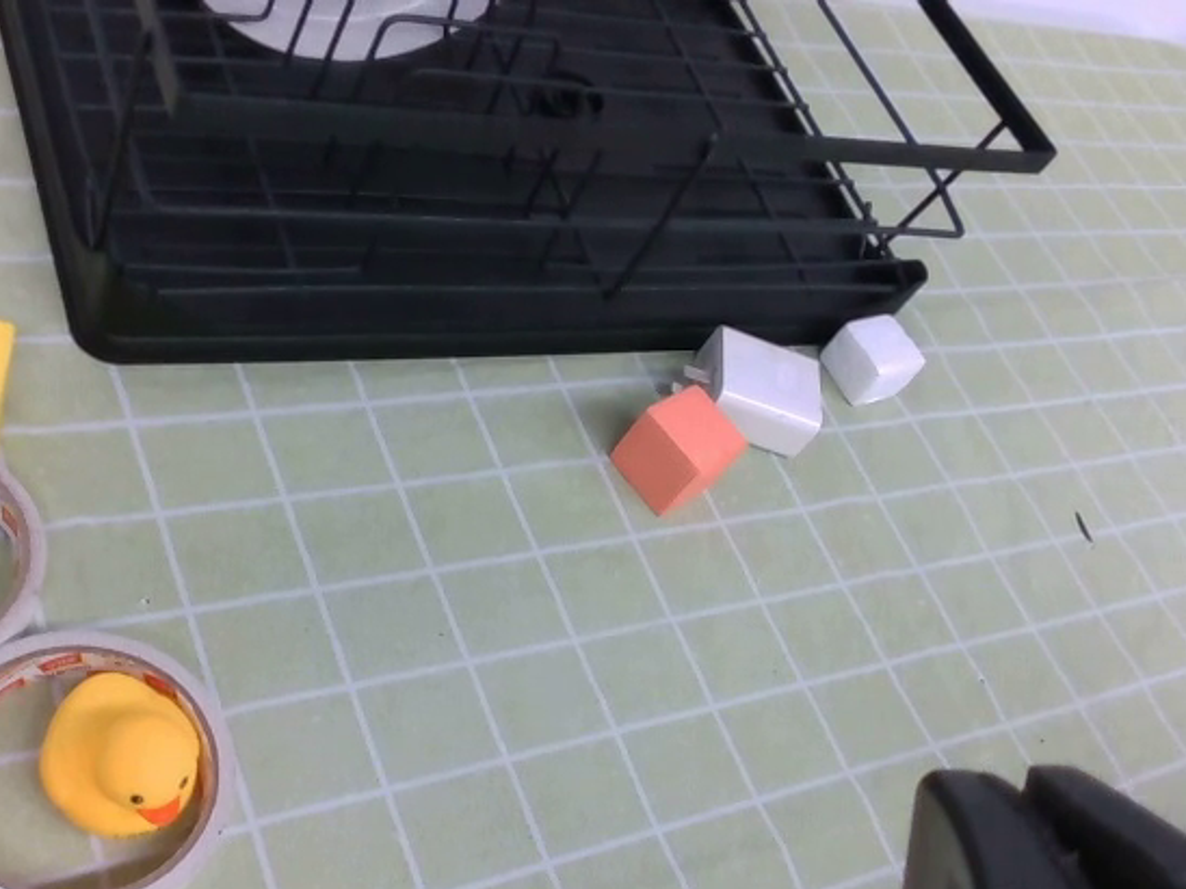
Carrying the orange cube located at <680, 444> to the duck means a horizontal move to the left in the frame.
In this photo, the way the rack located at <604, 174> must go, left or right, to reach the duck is left.
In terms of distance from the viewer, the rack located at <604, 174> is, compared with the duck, farther.
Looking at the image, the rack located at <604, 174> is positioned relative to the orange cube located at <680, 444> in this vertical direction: up.
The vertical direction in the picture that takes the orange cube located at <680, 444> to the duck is down.
